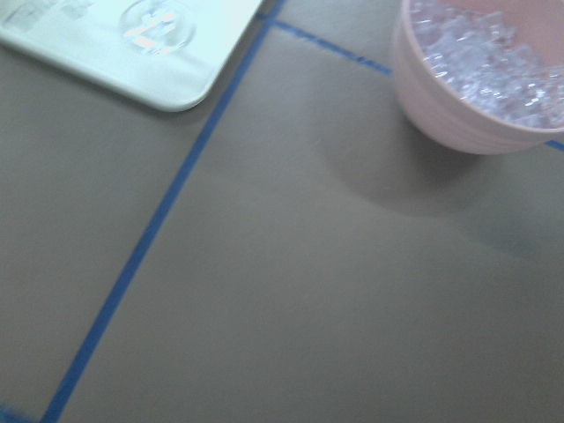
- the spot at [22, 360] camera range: 28 centimeters
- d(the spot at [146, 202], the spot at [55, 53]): 17 centimeters
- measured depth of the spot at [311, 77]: 43 centimeters
